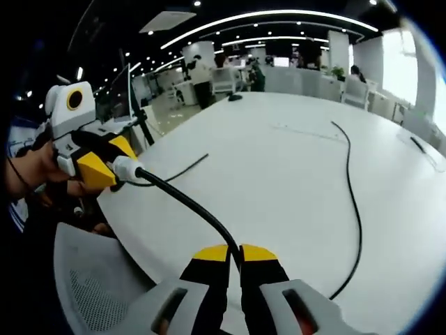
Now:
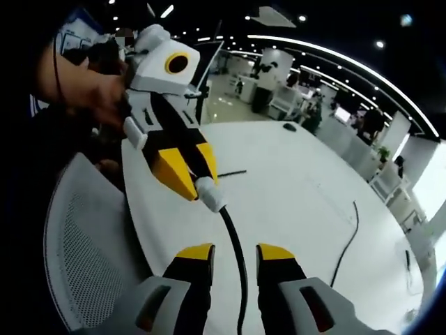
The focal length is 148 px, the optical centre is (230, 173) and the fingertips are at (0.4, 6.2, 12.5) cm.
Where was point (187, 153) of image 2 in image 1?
[100, 150]
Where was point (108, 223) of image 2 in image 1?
[111, 269]
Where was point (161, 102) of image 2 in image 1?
[78, 134]
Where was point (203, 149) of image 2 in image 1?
[115, 142]
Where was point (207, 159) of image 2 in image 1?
[120, 146]
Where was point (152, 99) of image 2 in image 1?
[72, 136]
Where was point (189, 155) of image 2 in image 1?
[101, 151]
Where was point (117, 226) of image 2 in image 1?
[121, 268]
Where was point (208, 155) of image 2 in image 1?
[122, 143]
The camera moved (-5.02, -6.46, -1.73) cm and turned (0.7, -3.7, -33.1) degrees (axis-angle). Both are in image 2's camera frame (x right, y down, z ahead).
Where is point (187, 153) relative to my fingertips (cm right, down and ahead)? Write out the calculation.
Same point in image 1: (100, 150)
Lens distortion: too large to triangulate
Depth: about 13.8 cm
Right of the camera = (x - centre x) * depth / focal length = (187 - 230) * 13.8 / 148 = -4.0 cm
Down from the camera = (y - centre y) * depth / focal length = (153 - 173) * 13.8 / 148 = -1.9 cm
From the fingertips = (right, down, depth) - fingertips = (-4.0, -1.9, 13.8) - (0.4, 6.2, 12.5) = (-4.4, -8.1, 1.3) cm
Between the fingers? no
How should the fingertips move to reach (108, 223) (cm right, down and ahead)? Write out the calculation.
Same point in image 1: (111, 269)
Lens distortion: too large to triangulate
Depth: about 19.8 cm
Right of the camera: about -23.3 cm
Down from the camera: about 9.6 cm
From the fingertips = (right, down, depth) - fingertips = (-23.3, 9.6, 19.8) - (0.4, 6.2, 12.5) = (-23.7, 3.4, 7.3) cm
Between the fingers? no
